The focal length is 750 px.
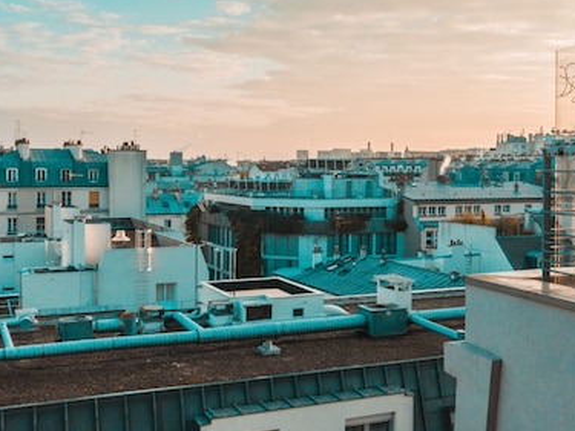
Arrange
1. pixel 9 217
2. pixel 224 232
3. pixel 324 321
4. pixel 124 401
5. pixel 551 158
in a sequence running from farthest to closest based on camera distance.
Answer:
pixel 224 232 → pixel 9 217 → pixel 324 321 → pixel 124 401 → pixel 551 158

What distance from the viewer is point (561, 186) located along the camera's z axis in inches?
175

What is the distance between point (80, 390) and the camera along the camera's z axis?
8.75 m

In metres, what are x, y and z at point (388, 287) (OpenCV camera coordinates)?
(1.93, 1.37, 14.32)

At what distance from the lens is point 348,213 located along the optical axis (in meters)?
51.1

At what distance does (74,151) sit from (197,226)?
13.2 m

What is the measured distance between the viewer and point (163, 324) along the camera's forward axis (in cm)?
1335

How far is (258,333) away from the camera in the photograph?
38.3 feet

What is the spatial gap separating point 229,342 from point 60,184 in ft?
125

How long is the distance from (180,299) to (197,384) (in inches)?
630

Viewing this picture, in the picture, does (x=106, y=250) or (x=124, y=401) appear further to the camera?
(x=106, y=250)

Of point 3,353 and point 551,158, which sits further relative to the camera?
point 3,353

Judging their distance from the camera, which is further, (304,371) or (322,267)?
(322,267)

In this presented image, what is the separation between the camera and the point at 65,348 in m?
10.5

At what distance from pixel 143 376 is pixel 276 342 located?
2676 mm

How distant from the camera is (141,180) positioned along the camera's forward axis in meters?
44.9

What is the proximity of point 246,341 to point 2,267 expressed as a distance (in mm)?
25056

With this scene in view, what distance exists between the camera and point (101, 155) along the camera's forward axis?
5168cm

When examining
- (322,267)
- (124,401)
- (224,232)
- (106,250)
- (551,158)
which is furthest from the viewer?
(224,232)

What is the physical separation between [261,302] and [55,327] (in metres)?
4.20

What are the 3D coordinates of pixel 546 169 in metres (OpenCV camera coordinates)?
(1.51, -0.27, 4.38)

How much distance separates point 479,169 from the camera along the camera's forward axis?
7553 cm

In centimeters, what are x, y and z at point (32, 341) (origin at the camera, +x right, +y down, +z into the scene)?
(-443, 219, 1307)
